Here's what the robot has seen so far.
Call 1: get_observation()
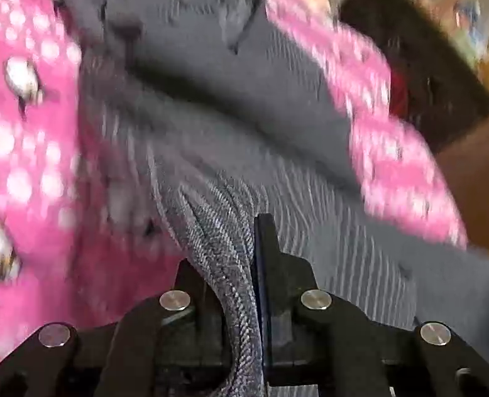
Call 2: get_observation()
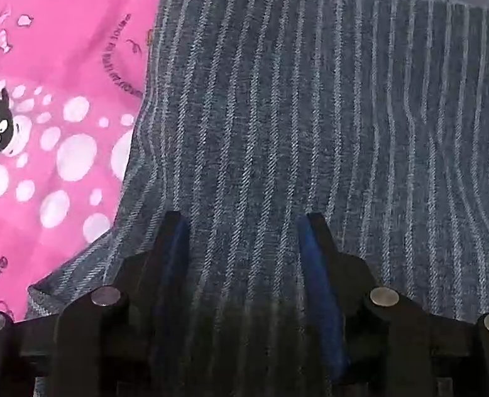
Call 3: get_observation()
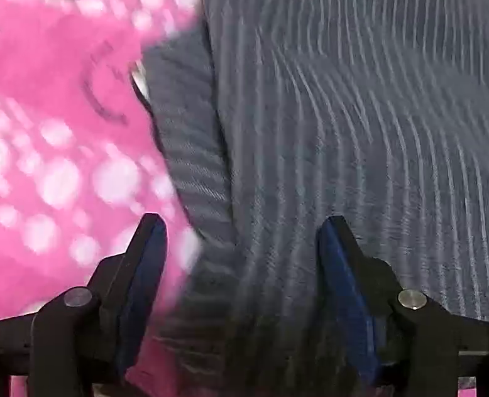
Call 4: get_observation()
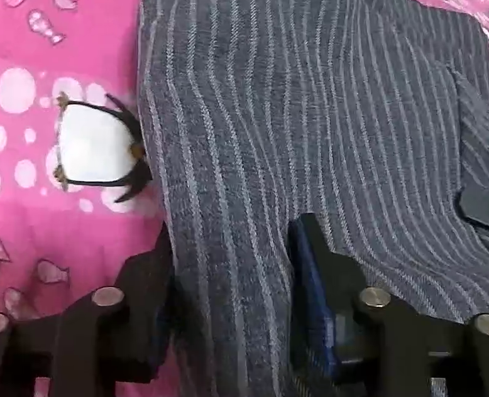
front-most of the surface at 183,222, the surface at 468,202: the surface at 183,222
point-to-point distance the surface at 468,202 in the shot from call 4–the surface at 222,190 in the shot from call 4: 126 mm
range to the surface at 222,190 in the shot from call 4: 112 mm
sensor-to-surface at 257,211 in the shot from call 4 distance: 112 mm
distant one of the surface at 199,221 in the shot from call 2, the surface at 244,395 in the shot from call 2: the surface at 199,221 in the shot from call 2
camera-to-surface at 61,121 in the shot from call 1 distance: 226 mm
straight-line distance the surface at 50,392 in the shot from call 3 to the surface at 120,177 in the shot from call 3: 105 mm
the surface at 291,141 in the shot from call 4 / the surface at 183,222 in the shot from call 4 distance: 54 mm
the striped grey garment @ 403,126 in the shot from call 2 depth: 123 mm
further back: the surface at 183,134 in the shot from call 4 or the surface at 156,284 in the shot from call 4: the surface at 183,134 in the shot from call 4
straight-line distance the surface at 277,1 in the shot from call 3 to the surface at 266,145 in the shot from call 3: 101 mm
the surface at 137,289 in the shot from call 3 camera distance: 89 mm
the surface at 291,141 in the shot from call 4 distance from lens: 139 mm
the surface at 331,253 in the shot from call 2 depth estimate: 94 mm
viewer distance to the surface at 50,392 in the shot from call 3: 54 mm
